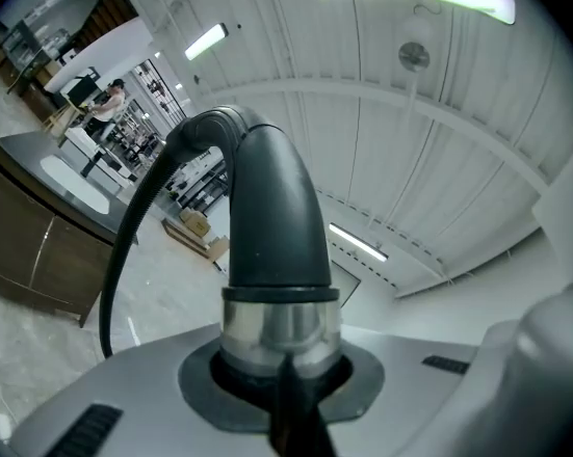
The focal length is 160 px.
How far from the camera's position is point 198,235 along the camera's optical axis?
5365 millimetres

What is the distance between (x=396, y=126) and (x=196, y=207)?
27.326 ft

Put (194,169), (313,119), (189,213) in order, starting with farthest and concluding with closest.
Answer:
(194,169) > (189,213) > (313,119)

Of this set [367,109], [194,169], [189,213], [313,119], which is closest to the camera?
[367,109]

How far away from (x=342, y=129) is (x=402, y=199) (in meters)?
1.209

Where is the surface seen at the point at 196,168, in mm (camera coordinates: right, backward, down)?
(-5396, -8394, -3718)

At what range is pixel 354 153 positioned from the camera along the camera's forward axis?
193.2 cm

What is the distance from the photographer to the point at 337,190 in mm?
2741

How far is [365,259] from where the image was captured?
152.38 inches

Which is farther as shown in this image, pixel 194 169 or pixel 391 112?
pixel 194 169

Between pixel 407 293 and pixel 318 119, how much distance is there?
150.73 inches

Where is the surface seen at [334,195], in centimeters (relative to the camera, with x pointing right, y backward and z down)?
(90.1, -291.3, -62.0)

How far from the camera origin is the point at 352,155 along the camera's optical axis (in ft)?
6.510

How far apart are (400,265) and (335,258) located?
1863 millimetres

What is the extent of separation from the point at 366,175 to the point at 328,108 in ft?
3.310

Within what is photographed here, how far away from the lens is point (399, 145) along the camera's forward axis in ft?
4.671

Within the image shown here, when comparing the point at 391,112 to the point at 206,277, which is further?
the point at 206,277

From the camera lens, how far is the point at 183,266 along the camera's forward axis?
278.8 centimetres

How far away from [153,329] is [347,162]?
3.007 meters

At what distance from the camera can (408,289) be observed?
3.015 metres

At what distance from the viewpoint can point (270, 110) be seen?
223.8 centimetres

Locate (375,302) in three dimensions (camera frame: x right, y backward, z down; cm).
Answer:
(239.3, -363.4, 191.9)

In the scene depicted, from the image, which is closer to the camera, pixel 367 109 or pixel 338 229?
pixel 367 109
